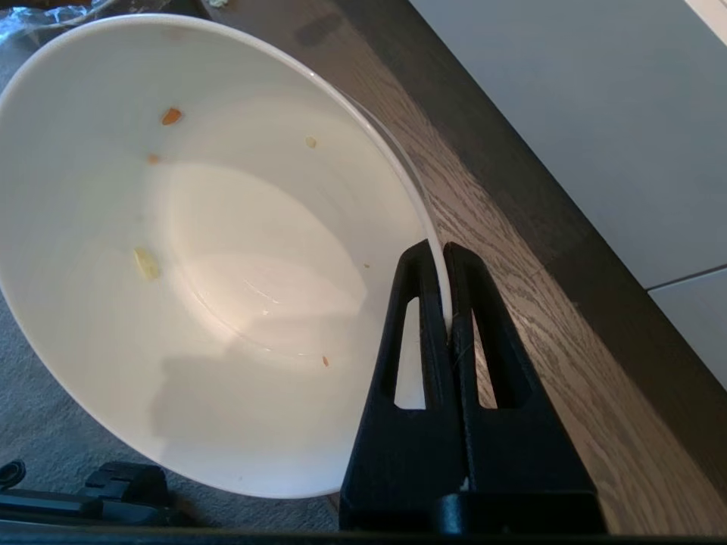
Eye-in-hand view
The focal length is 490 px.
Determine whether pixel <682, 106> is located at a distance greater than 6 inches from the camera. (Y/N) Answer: Y
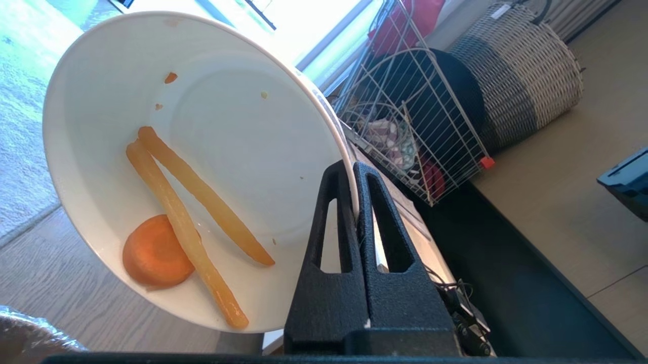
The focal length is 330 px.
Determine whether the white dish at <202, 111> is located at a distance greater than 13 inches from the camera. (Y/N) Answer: N
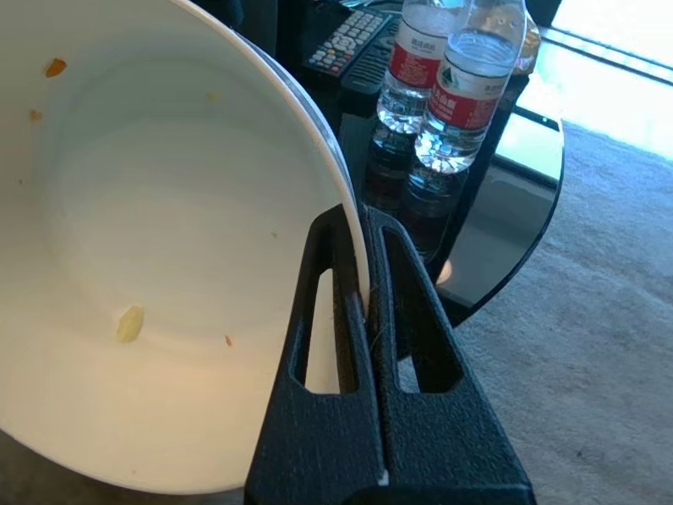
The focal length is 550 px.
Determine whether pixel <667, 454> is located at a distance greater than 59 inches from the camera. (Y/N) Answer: N
